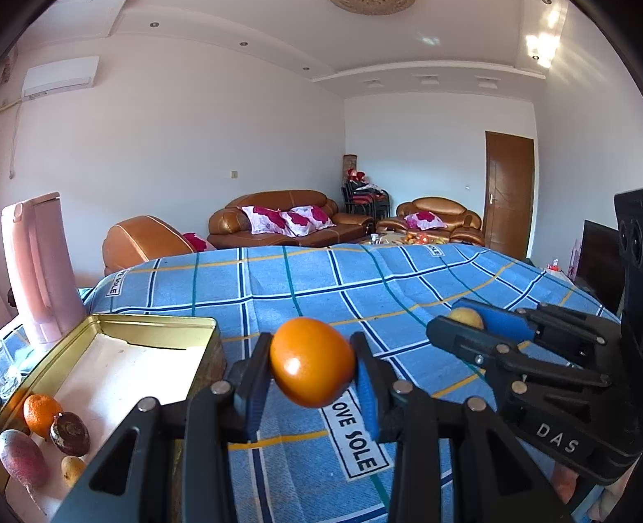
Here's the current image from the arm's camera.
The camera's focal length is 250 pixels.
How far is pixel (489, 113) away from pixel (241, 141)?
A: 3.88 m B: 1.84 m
A: 3.88 m

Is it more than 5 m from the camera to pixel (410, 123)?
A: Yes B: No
B: No

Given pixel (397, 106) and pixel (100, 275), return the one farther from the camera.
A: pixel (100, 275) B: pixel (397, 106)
B: pixel (397, 106)

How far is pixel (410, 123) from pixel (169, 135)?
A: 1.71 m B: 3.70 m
B: 3.70 m

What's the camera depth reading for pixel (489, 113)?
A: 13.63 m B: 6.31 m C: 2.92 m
C: 2.92 m

